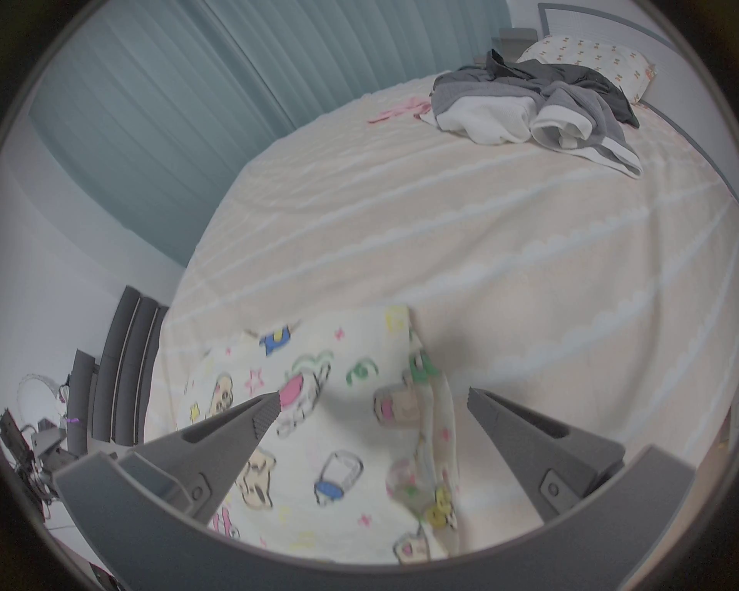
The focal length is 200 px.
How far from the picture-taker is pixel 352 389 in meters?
0.12

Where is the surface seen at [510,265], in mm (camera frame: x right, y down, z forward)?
(118, -26, 143)

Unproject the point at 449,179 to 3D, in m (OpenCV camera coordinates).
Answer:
(0.101, -0.146, 0.218)

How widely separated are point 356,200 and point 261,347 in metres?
0.22

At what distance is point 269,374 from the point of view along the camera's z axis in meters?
0.14

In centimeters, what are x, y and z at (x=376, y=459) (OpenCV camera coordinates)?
(0.4, 9.6, 9.6)

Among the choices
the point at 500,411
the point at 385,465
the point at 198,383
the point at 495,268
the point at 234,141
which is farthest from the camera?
the point at 234,141

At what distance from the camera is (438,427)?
99 mm

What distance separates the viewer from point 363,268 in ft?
0.66

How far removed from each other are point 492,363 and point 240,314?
0.30 m

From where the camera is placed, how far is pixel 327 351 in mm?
132

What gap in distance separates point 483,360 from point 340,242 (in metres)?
0.19

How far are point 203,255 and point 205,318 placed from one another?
28.7 centimetres

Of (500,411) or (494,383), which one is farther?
(494,383)

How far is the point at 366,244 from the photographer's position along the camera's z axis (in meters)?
0.22

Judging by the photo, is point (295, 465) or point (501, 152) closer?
point (295, 465)

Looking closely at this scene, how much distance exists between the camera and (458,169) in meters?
0.22

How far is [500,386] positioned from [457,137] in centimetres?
36.0

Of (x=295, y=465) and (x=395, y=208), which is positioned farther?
(x=395, y=208)

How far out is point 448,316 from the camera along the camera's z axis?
147 millimetres

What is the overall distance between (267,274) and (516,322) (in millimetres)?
293

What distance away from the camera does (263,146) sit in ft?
3.36

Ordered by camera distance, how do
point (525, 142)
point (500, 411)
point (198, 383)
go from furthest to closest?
1. point (525, 142)
2. point (198, 383)
3. point (500, 411)
